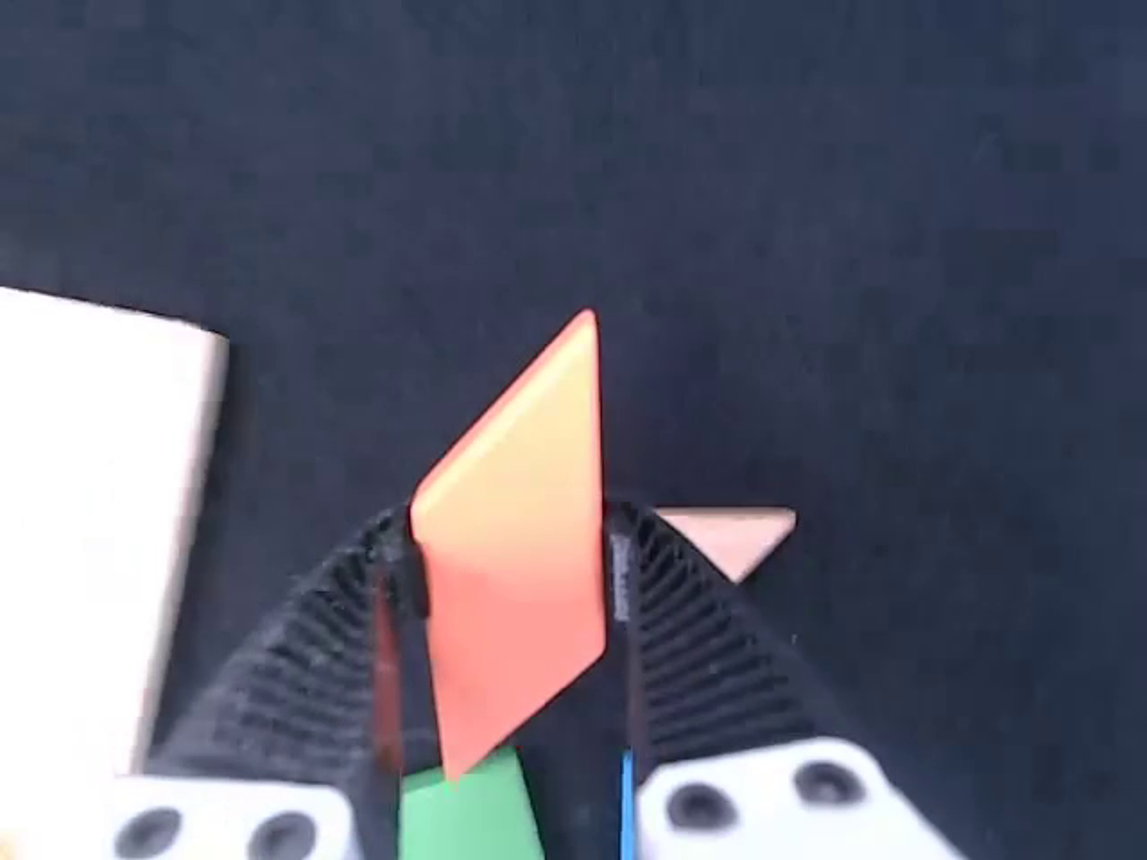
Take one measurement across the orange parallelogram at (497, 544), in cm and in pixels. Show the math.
Actual span ≈ 2.9 cm
Edge pixels: (420, 546), (601, 542)
Span in the image = √((601 - 420)² + (546 - 542)²) = 181 px
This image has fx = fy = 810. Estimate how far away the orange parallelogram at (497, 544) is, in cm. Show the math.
Distance from the camera = focal length · actual span / span in the image = 810 · 2.9 / 181 = 13.0 cm
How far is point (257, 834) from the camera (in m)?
0.071
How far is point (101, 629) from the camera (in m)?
0.155
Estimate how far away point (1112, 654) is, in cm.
18.5
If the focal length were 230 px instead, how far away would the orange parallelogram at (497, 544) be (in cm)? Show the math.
Distance from the camera = focal length · actual span / span in the image = 230 · 2.9 / 181 = 3.7 cm
